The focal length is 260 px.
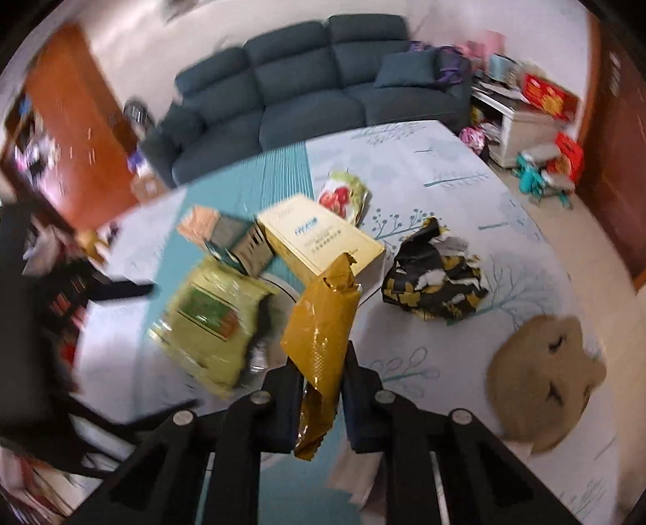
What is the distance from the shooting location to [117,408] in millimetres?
181

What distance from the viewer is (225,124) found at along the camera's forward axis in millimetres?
1467

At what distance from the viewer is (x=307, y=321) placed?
98 millimetres

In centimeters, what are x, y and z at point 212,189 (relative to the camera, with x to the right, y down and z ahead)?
(-18.0, -12.2, 38.0)

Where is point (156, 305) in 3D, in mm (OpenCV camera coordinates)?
(-200, 47, 256)

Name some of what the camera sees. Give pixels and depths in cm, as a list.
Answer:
- yellow wrapper [322,328]: 9.4 cm
- table [466,194]: 25.2 cm
- black crumpled wrapper [437,278]: 15.2 cm

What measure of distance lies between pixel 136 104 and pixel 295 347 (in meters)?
2.547

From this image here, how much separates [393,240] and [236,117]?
1.761m

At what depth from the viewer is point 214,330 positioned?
0.195m

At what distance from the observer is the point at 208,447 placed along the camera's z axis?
58mm

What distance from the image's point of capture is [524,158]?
1.002m

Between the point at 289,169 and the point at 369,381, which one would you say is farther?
the point at 289,169

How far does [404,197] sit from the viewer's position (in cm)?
26.7

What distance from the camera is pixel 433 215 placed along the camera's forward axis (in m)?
0.244

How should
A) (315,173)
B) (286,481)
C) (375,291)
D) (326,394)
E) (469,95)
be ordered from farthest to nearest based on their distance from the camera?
(469,95) > (315,173) > (375,291) > (286,481) > (326,394)

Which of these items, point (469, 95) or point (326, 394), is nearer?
point (326, 394)

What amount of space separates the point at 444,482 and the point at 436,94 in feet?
5.308

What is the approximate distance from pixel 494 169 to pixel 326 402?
167.3 cm
